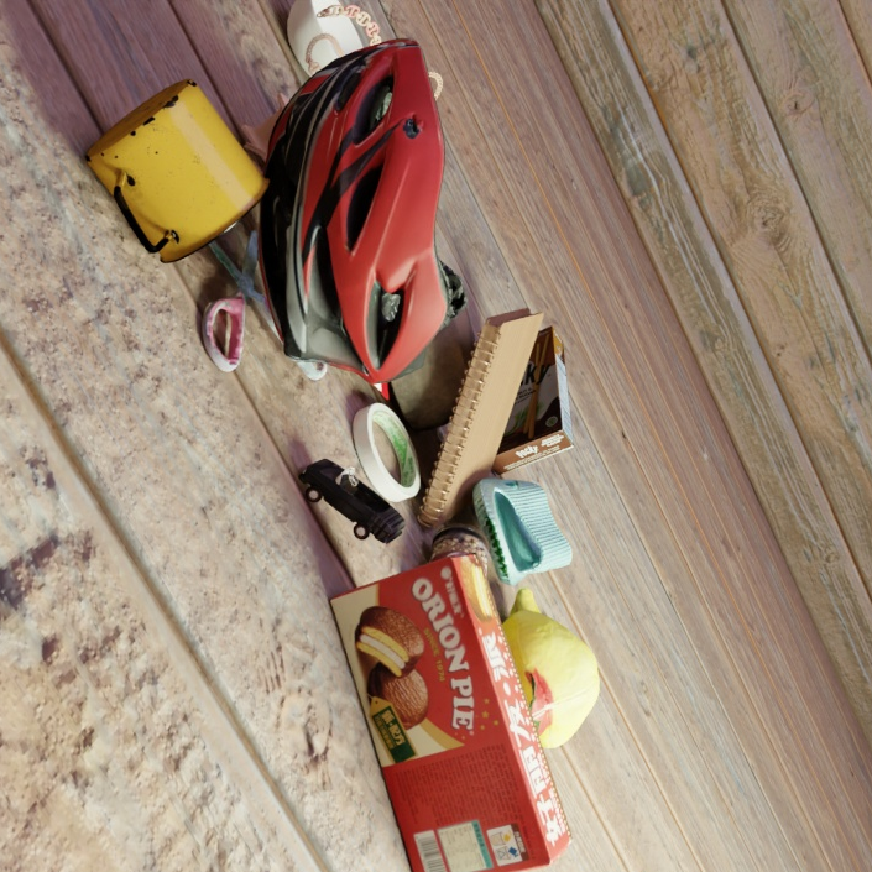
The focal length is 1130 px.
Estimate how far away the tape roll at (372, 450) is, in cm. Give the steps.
Edges: (375, 403), (396, 503)
Real size ≈ 9.7 cm
Size in pixels = sqrt((396 - 375)^2 + (503 - 403)^2) = 102 px
Distance from the camera = focal length * real size / size in pixels = 1130 * 9.7 / 102 = 107.5 cm
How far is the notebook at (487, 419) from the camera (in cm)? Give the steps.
Edges: (518, 310), (440, 526)
Real size ≈ 22.8 cm
Size in pixels = sqrt((518 - 440)^2 + (526 - 310)^2) = 230 px
Distance from the camera = focal length * real size / size in pixels = 1130 * 22.8 / 230 = 112.0 cm
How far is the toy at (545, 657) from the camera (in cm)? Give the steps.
Edges: (523, 588), (571, 738)
Real size ≈ 15.5 cm
Size in pixels = sqrt((571 - 523)^2 + (738 - 588)^2) = 157 px
Distance from the camera = focal length * real size / size in pixels = 1130 * 15.5 / 157 = 111.6 cm
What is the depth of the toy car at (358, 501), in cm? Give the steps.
Edges: (306, 466), (398, 537)
Real size ≈ 9.5 cm
Size in pixels = sqrt((398 - 306)^2 + (537 - 466)^2) = 116 px
Distance from the camera = focal length * real size / size in pixels = 1130 * 9.5 / 116 = 92.5 cm
